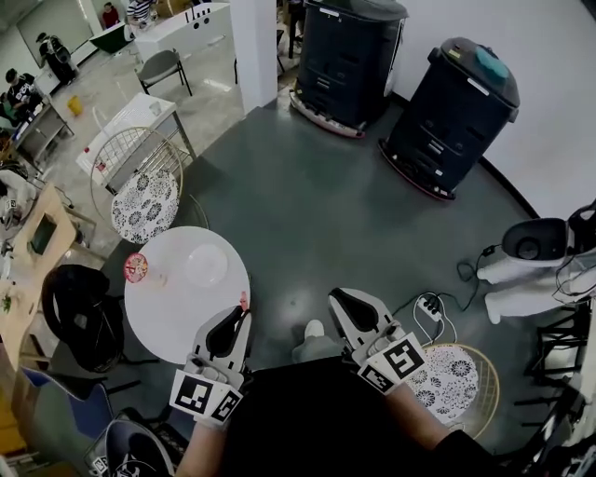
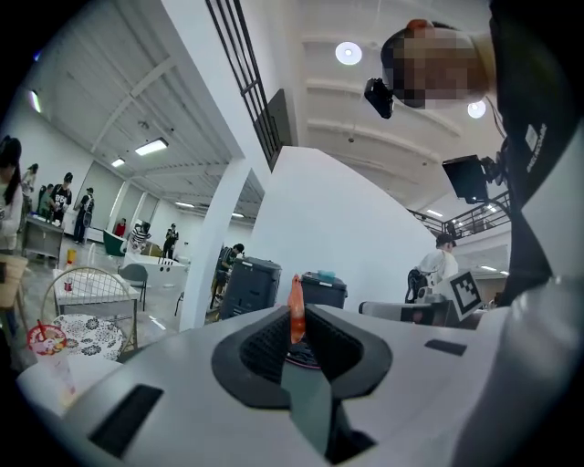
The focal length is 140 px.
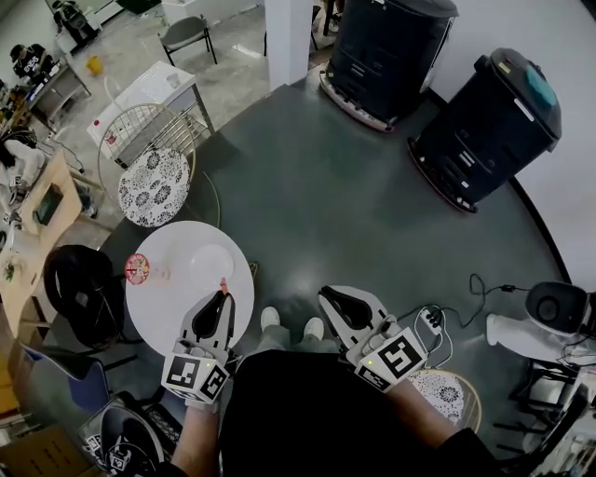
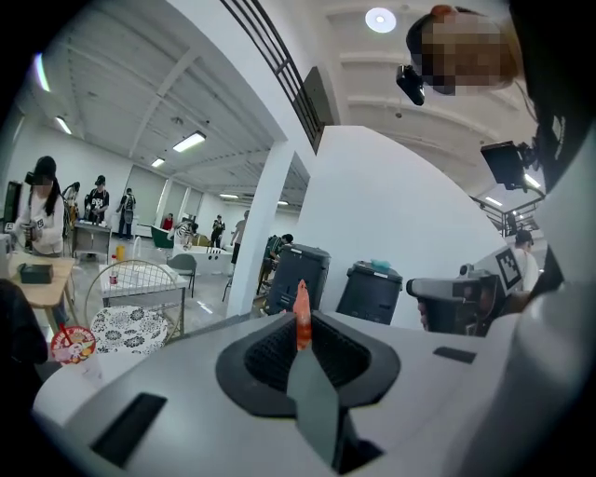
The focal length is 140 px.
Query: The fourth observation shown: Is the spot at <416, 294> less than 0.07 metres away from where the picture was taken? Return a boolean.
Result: False
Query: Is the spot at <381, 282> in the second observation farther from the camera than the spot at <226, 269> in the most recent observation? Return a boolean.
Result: False
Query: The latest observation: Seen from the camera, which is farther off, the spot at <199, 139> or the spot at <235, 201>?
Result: spot at <235, 201>
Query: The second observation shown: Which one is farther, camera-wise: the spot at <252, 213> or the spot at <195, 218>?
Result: spot at <195, 218>
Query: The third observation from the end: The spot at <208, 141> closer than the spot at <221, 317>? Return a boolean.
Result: False
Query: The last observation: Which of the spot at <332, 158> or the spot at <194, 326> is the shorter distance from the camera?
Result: spot at <194, 326>
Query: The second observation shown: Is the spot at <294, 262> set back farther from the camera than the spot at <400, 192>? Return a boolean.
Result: False
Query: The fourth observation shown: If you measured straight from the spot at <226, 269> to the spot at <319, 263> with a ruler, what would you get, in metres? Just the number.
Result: 3.18
